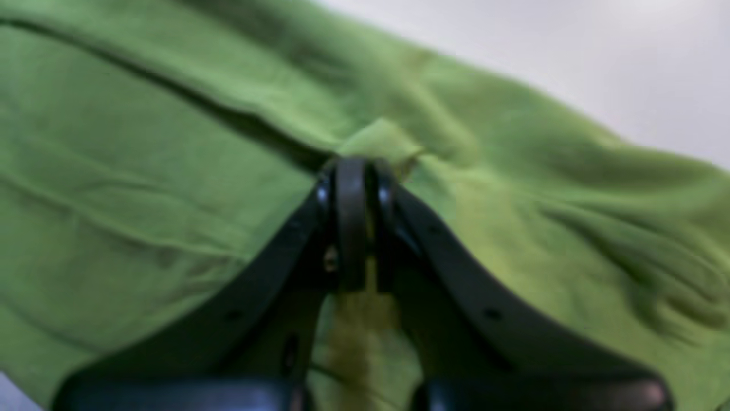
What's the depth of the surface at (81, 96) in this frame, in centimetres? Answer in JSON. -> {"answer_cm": 12.6}
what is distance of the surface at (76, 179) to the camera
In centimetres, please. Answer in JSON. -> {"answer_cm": 12.2}
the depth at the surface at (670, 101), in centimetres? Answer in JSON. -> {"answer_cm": 14.4}
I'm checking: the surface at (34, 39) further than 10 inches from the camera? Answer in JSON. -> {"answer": false}
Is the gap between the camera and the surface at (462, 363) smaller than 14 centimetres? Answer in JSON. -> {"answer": true}
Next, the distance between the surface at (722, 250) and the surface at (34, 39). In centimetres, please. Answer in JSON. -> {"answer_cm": 29.0}
